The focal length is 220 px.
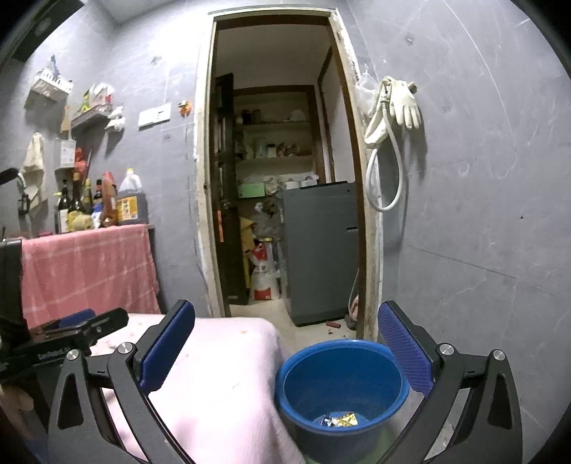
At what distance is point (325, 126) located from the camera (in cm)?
187.0

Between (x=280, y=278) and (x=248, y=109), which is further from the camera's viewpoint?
(x=248, y=109)

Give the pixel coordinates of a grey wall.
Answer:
[482,214]

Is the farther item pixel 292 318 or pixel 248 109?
pixel 248 109

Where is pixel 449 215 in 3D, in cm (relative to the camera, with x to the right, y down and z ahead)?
(52.5, -7.2, 54.7)

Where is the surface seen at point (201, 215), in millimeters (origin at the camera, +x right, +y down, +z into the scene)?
(-331, -93, 846)

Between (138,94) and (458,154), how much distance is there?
1.36m

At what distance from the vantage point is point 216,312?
2.928 ft

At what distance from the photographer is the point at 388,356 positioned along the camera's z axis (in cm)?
39.2

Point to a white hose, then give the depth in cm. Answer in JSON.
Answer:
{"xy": [400, 169], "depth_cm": 72.8}

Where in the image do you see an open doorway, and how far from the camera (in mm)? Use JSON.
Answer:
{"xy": [282, 200], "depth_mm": 1229}

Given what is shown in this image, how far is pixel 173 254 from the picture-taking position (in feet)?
2.77

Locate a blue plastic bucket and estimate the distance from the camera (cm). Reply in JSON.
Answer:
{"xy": [343, 389], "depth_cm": 47.3}

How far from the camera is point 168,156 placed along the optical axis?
79.8cm

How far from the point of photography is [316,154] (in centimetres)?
200.4

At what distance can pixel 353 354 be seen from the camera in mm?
460

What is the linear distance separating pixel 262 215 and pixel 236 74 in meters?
1.44

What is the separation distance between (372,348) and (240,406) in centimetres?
34.4

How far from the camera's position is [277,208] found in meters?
1.50

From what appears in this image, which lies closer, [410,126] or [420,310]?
[410,126]

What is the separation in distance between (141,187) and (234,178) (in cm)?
96.7

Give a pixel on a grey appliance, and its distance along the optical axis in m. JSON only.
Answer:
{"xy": [321, 250], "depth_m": 1.260}
